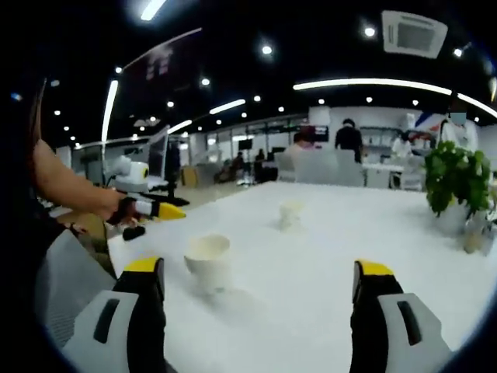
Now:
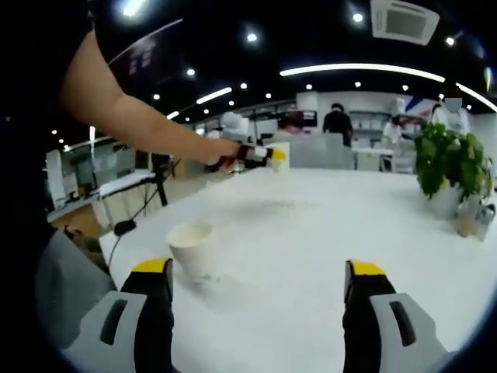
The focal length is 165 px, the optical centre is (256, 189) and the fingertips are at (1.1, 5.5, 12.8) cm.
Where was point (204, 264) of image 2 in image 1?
[219, 278]
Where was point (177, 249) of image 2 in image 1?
[192, 262]
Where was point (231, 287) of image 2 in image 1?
[242, 300]
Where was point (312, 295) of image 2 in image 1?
[320, 310]
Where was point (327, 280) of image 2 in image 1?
[335, 296]
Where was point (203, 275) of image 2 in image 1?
[216, 288]
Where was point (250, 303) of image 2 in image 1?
[260, 316]
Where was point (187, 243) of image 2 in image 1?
[203, 256]
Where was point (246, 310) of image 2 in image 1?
[256, 323]
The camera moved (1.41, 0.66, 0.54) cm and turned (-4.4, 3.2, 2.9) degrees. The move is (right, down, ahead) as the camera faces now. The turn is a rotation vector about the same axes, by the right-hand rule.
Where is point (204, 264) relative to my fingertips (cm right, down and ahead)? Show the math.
In image 1: (219, 278)
Lens distortion: too large to triangulate
Estimated depth ≈ 20.1 cm
Right of the camera ≈ -7.1 cm
Down from the camera ≈ 10.3 cm
From the fingertips = (right, down, depth) - fingertips = (-7.1, 10.3, 20.1) - (1.1, 5.5, 12.8) = (-8.2, 4.8, 7.3) cm
Between the fingers? no
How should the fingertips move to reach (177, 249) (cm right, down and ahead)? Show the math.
In image 1: (192, 262)
Lens distortion: too large to triangulate
Estimated depth ≈ 18.5 cm
Right of the camera ≈ -10.2 cm
Down from the camera ≈ 7.8 cm
From the fingertips = (right, down, depth) - fingertips = (-10.2, 7.8, 18.5) - (1.1, 5.5, 12.8) = (-11.3, 2.3, 5.7) cm
Between the fingers? no
